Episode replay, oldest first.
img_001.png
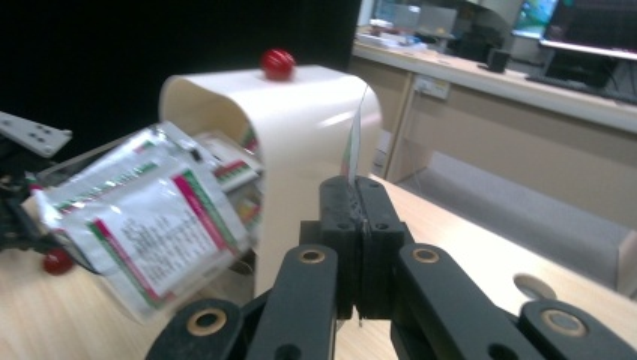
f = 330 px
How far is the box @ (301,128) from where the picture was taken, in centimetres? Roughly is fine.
23
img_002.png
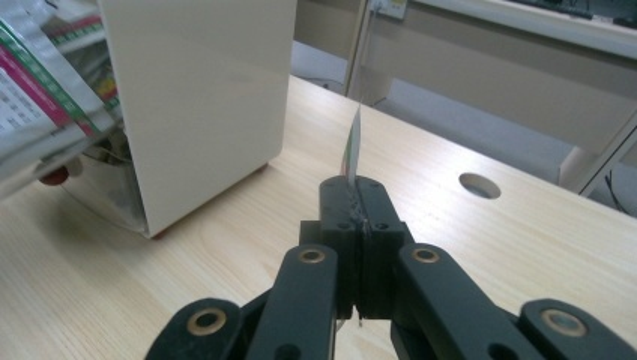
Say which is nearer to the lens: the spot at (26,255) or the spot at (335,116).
spot at (26,255)
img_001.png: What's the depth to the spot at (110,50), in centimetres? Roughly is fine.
72
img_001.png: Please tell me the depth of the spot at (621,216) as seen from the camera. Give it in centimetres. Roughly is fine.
125
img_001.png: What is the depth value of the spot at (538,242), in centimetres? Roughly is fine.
160
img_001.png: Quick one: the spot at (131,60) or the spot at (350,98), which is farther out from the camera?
spot at (131,60)
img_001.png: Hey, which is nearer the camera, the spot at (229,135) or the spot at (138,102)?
spot at (229,135)
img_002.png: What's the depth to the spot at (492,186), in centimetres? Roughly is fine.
39
